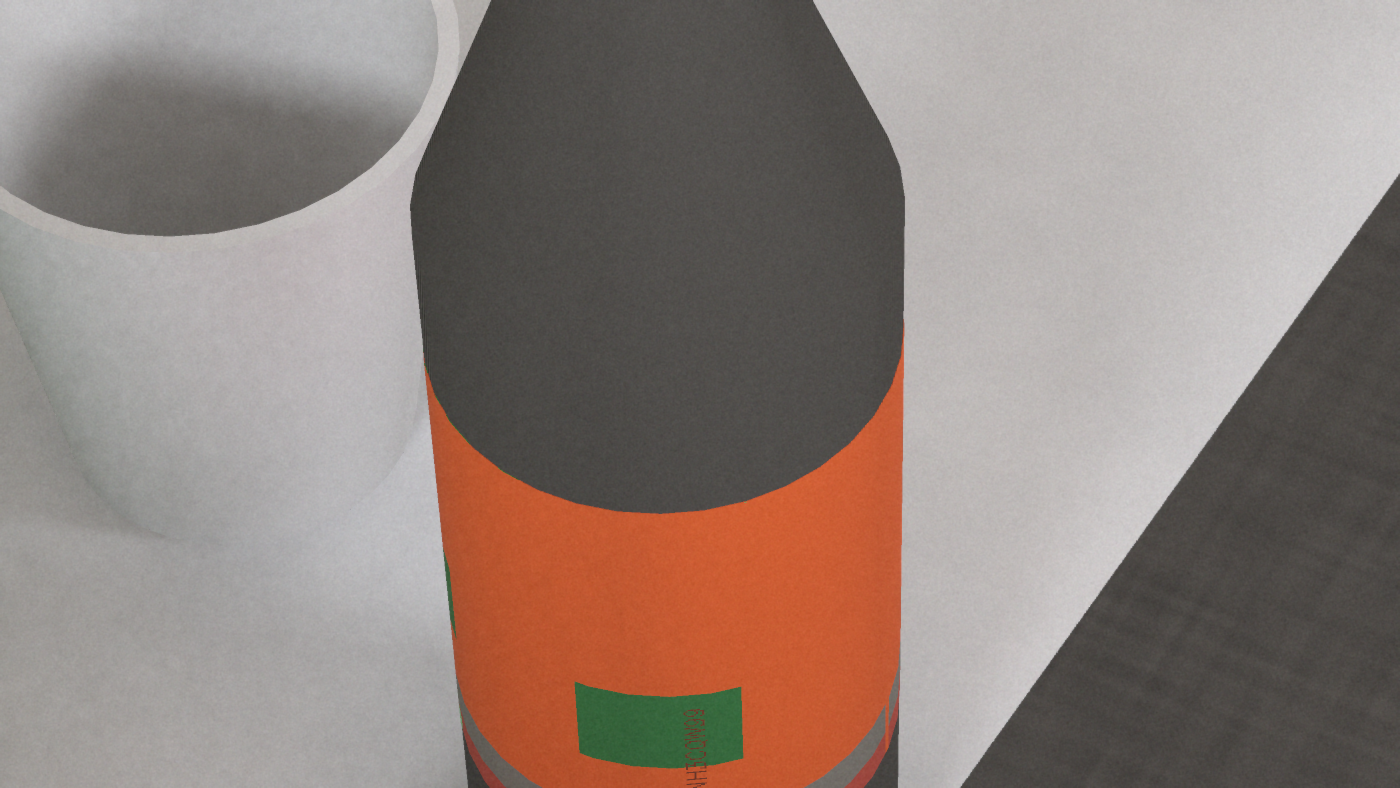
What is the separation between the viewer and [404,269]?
0.703m

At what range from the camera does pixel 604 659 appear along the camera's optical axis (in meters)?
0.615

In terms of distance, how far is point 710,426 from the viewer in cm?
58.0

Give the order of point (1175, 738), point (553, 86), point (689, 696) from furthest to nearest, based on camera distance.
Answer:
1. point (1175, 738)
2. point (689, 696)
3. point (553, 86)

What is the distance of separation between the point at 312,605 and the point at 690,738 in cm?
11.9

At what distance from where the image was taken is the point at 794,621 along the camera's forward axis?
614 mm

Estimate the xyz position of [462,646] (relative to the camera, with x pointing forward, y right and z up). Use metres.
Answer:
(0.641, -0.031, -0.033)

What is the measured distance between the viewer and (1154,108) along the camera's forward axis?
0.791m

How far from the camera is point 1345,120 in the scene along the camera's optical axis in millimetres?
789

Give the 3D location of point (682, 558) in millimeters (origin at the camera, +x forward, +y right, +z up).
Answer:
(598, -2, -20)

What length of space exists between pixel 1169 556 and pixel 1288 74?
0.103 m

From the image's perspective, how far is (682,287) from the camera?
1.860 feet

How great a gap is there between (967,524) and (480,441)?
15.6 cm

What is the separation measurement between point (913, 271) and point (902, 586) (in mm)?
63

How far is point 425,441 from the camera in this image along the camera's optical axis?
2.459 feet

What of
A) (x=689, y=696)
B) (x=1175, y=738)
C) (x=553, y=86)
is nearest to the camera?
(x=553, y=86)

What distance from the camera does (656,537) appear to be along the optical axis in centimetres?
59.4

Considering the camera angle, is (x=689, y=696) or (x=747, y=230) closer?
(x=747, y=230)

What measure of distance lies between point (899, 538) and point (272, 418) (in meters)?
0.117

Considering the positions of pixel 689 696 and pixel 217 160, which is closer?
pixel 689 696

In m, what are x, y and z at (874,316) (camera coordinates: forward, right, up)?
(0.586, 0.021, 0.009)

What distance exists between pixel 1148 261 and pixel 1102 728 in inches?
3.60
